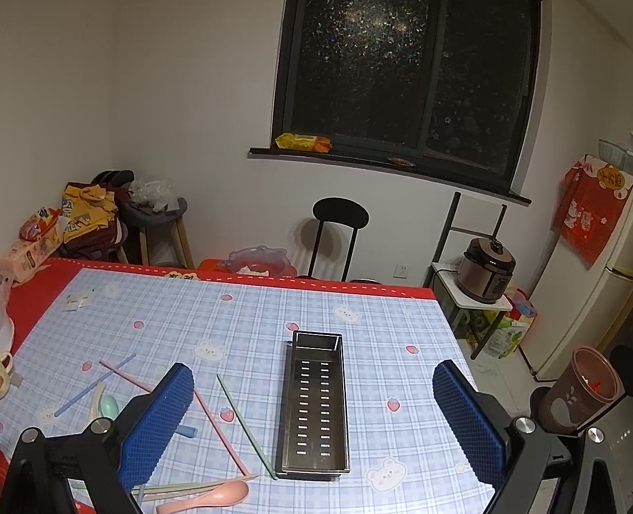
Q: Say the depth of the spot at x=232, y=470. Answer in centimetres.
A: approx. 34.3 centimetres
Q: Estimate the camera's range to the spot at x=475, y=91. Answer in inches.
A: approx. 49.3 inches
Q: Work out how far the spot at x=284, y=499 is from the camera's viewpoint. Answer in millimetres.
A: approx. 313 millimetres
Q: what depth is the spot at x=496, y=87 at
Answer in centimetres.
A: approx. 122.3 centimetres
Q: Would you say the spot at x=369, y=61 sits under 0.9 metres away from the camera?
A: nope
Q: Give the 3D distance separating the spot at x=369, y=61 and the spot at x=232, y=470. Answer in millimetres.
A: approx. 1573 millimetres
